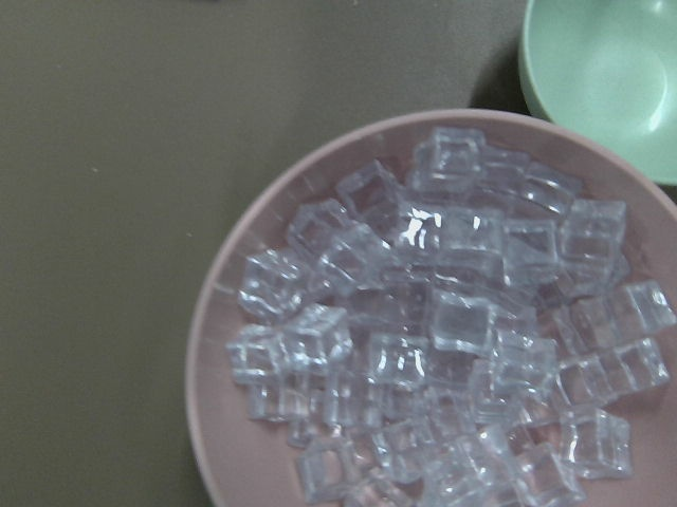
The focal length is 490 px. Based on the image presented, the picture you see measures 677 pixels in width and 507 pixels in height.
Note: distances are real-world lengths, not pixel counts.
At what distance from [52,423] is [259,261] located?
0.182m

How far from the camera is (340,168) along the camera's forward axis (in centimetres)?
19.9

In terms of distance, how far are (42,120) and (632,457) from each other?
35.5cm

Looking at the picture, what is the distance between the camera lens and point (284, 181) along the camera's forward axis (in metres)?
0.185

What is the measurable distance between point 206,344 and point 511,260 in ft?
0.426

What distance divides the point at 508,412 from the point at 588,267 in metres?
0.074

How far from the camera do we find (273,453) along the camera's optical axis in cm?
22.2

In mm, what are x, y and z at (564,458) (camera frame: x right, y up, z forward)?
(100, -92, 217)

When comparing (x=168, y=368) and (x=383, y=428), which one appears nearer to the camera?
(x=383, y=428)

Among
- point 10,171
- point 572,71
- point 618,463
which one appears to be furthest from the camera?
point 10,171

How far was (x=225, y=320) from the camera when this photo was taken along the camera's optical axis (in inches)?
8.00

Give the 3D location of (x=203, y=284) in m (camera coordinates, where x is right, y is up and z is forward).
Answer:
(-0.079, -0.019, 0.282)

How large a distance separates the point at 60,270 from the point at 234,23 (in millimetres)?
178

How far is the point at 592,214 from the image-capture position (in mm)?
195

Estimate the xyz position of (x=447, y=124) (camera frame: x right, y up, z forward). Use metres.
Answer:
(0.041, 0.048, 0.184)

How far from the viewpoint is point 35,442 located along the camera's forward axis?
0.932 feet

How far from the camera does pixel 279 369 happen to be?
0.706ft

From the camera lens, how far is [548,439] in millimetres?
222

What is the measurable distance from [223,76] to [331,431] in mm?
207

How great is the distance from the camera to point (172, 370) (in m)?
0.281

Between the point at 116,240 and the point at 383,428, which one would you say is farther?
the point at 116,240

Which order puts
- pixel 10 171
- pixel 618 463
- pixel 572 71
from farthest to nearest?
pixel 10 171 > pixel 572 71 > pixel 618 463

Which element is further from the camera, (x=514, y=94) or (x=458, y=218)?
(x=514, y=94)
